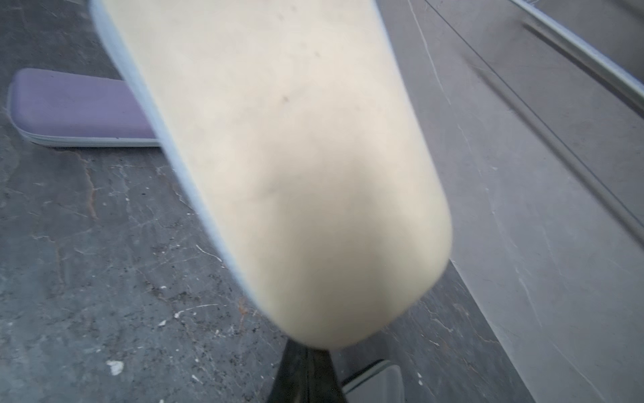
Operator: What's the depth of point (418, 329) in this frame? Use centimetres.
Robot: 33.0
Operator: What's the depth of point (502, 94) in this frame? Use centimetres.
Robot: 37.5
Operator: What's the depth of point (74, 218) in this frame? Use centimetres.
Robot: 21.4
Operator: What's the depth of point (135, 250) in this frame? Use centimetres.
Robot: 22.4
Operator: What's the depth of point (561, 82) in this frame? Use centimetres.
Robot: 32.3
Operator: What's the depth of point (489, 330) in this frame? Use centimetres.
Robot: 39.5
